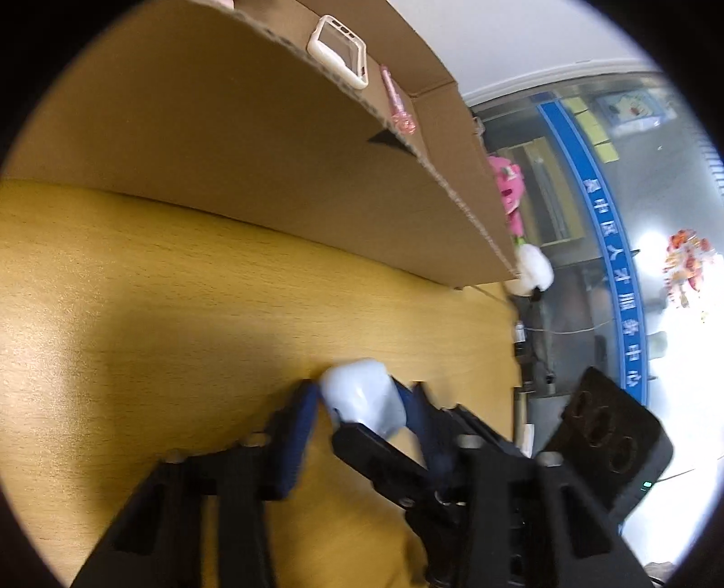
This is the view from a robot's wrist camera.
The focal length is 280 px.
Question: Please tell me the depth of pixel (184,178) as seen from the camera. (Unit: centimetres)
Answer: 6.4cm

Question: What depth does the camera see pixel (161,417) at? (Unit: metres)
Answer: 0.064m

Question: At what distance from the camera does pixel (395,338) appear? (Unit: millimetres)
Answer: 178mm

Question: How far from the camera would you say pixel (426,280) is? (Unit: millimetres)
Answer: 235mm

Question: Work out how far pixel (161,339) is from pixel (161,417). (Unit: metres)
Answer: 0.025m

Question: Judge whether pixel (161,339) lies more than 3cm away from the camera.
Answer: yep

